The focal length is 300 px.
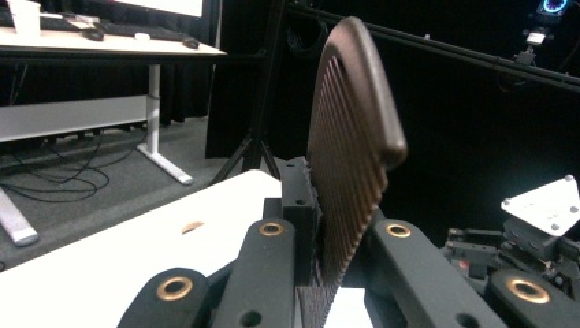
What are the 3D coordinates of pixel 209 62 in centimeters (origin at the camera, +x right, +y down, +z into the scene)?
(-32.7, -42.1, 122.8)

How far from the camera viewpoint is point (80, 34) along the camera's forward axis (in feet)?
3.513

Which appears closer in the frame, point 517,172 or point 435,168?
point 517,172

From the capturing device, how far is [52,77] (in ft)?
4.422

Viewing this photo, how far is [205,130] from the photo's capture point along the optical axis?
2301 millimetres

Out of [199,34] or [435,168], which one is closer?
[435,168]

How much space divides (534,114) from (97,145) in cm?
217.1

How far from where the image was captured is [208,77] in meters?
2.291

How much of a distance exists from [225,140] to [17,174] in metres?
1.000

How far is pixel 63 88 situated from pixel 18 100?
17.6 cm

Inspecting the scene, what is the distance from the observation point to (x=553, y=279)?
0.278m

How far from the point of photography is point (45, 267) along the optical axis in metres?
0.375

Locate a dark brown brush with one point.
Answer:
[352,144]

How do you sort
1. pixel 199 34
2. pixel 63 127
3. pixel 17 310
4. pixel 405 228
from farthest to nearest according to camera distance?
pixel 199 34 → pixel 63 127 → pixel 17 310 → pixel 405 228

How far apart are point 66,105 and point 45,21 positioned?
16.69 inches

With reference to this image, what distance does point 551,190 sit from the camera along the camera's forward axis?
29.5cm

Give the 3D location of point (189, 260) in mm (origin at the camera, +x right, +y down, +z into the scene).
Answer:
(-138, 135, 411)

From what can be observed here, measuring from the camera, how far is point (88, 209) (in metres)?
1.329
